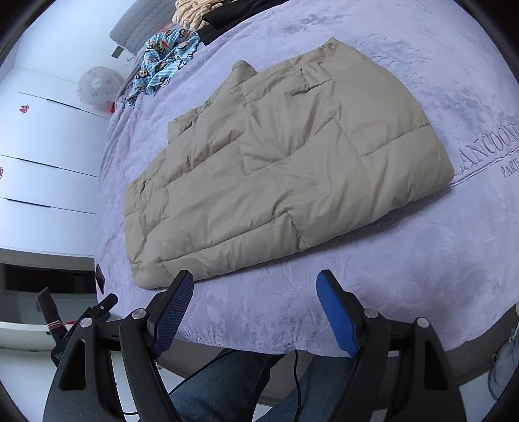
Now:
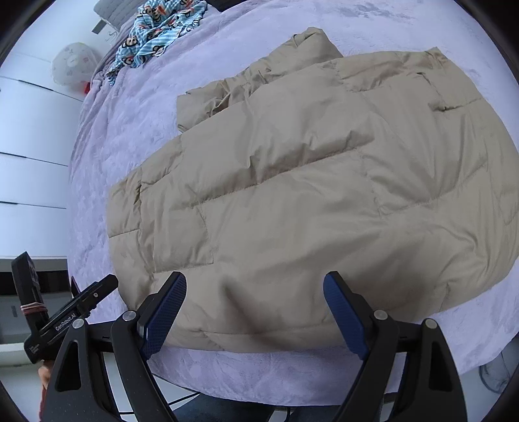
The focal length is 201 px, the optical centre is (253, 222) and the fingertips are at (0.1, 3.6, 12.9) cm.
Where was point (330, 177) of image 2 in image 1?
[218, 159]
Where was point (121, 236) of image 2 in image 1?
[130, 215]
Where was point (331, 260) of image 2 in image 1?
[213, 203]
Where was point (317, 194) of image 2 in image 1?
[211, 170]
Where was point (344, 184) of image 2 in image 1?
[224, 161]
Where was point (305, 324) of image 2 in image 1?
[203, 245]
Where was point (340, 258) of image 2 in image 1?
[217, 201]
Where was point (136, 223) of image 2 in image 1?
[140, 204]
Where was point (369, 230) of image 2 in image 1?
[233, 184]
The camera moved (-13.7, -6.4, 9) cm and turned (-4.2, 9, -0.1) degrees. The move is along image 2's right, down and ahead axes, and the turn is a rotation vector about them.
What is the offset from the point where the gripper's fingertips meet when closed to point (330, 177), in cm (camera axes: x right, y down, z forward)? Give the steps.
Match in image 1: (218, 159)
Lens distortion: small
Without the rotation = (218, 159) rotated by (4.2, -9, 0.1) degrees = (183, 139)
Disparity in x = 183 - 330 = -147 px
Pixels from centre = 183 - 253 = -70 px
Depth = (focal length * move right - pixels from centre * move ahead) / disparity = (201 * (-13.7) - (-70) * 9) / (-147) = (-2753.7 - (-630)) / (-147) = -2123.7 / (-147) = 14.4 cm
Right of the camera: about 5.9 cm
Down from the camera: about -3.5 cm
Offset = (right, down, depth) - fingertips = (5.9, -3.5, 14.4) - (0.1, 3.6, 12.9) = (5.8, -7.1, 1.5) cm
Would closing now pinch that exact spot? no
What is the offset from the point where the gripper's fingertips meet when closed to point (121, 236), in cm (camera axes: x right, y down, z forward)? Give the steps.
Match in image 1: (130, 215)
Lens distortion: too large to triangulate
Depth: about 24.6 cm
Right of the camera: about -19.4 cm
Down from the camera: about 2.1 cm
Offset = (right, down, depth) - fingertips = (-19.4, 2.1, 24.6) - (0.1, 3.6, 12.9) = (-19.5, -1.5, 11.7) cm
Would closing now pinch that exact spot? no
